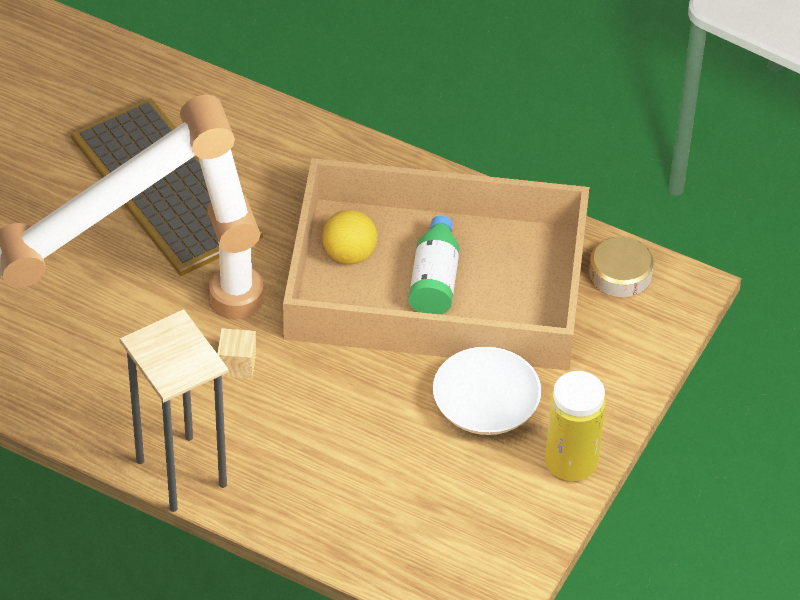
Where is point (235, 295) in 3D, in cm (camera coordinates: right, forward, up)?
(-21.8, 375.1, 0.6)

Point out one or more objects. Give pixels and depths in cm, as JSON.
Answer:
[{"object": "bottle", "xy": [435, 268], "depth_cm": 375.4}, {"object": "bowl", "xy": [487, 390], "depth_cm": 369.6}]

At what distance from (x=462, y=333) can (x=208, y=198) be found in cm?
43.4

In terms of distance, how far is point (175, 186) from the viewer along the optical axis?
389.7cm

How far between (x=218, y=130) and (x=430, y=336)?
429mm

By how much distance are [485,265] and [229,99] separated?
0.472 metres

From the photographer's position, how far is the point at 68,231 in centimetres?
351.2

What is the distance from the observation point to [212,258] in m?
3.827

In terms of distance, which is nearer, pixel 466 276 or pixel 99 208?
pixel 99 208

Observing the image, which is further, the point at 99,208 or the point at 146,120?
the point at 146,120

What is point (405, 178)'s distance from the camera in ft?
12.633

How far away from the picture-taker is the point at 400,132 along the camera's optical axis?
5232 millimetres

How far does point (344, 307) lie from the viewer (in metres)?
3.690

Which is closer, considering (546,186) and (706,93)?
(546,186)

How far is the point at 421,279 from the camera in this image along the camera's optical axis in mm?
3746

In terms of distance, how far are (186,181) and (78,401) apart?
39.2 cm

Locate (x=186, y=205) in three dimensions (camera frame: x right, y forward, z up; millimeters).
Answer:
(-292, 3877, 129)

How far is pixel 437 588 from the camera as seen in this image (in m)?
3.502
